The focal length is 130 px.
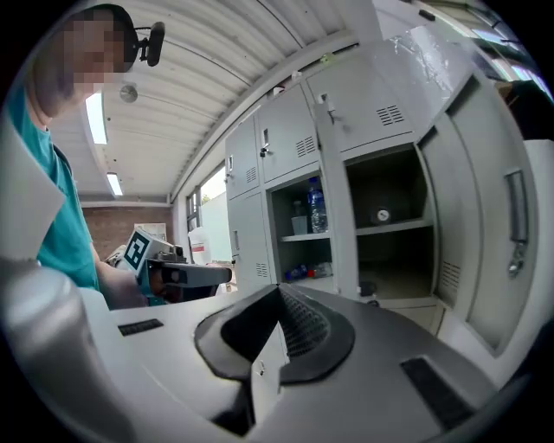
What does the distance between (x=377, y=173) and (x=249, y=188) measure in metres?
0.591

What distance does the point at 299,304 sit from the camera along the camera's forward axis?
78 mm

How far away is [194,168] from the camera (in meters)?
2.375

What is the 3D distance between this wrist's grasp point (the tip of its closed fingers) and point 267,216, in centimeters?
44.3

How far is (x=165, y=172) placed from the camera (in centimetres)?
245.6

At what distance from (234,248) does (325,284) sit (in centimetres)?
50.6

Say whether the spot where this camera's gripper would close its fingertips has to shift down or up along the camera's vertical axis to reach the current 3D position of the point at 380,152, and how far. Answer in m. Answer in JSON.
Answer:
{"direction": "up", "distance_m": 0.243}

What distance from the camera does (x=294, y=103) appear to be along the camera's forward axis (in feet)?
1.447

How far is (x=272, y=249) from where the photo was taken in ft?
1.737

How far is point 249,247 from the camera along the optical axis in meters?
0.619

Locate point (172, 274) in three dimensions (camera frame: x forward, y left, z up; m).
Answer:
(0.155, 0.159, -0.082)

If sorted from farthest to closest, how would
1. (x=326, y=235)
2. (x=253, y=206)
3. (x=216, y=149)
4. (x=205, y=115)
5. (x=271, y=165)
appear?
(x=216, y=149) → (x=205, y=115) → (x=253, y=206) → (x=271, y=165) → (x=326, y=235)

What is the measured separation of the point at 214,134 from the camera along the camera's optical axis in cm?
162.3

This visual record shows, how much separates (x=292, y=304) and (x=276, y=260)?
0.464 metres

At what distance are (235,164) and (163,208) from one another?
446.1 cm

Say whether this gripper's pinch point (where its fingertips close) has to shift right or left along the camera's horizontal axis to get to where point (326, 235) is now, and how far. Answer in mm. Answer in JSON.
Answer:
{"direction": "right", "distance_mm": 176}

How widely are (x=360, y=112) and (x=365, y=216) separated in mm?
491

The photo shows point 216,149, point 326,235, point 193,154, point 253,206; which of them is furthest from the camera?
point 193,154

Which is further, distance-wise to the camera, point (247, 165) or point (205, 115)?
point (205, 115)

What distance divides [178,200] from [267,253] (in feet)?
13.215

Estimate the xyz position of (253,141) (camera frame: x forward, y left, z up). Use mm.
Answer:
(596, 131, 397)

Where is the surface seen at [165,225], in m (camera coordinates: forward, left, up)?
(3.437, 3.655, -0.174)

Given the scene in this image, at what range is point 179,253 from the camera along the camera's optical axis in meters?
0.212

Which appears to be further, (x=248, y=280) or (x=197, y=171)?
(x=197, y=171)

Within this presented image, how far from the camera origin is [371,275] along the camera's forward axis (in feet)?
1.530

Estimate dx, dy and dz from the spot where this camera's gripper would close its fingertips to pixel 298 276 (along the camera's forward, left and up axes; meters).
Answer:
(0.474, -0.096, -0.212)

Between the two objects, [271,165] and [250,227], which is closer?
[271,165]
